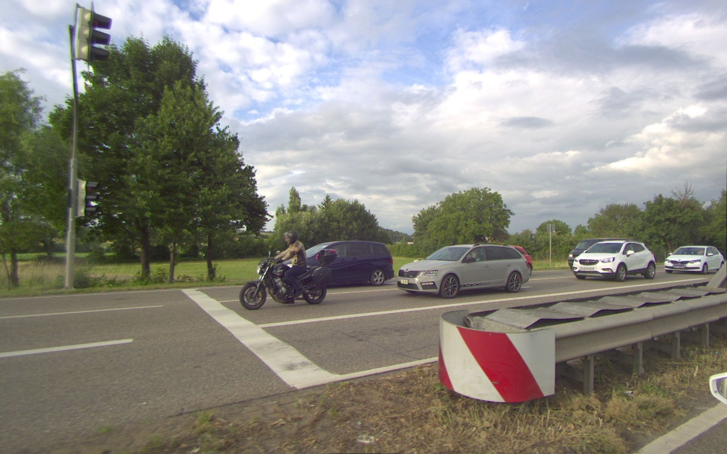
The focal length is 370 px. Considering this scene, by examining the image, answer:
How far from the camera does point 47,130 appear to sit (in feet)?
58.7

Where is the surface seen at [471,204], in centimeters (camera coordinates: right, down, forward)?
(1990, -457, 7076)

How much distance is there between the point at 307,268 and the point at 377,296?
195 centimetres

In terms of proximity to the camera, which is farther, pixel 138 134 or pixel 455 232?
pixel 455 232

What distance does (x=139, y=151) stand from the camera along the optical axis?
1548 centimetres

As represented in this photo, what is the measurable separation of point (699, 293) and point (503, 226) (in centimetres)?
7051

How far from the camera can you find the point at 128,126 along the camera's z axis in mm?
20601

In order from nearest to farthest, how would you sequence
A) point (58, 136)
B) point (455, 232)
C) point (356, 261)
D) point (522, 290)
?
point (522, 290) → point (356, 261) → point (58, 136) → point (455, 232)

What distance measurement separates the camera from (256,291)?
26.6 feet

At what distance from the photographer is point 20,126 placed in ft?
44.5

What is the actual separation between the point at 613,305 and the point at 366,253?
934cm

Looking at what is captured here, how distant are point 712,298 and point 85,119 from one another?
74.3ft

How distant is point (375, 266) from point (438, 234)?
2537 inches

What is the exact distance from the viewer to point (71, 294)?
10038 mm

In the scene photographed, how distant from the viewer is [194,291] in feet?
34.6

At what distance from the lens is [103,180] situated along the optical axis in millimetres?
16979

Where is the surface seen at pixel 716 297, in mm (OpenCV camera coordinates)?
(4890, 906, 5211)

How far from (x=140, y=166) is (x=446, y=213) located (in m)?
62.0

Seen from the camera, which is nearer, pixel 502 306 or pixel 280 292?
pixel 502 306

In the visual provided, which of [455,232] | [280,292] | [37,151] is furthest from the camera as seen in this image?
[455,232]

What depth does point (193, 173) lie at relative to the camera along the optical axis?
16.8 metres

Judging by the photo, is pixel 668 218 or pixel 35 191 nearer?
pixel 35 191

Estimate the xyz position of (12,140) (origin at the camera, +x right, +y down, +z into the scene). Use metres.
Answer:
(-12.97, -3.15, 13.66)
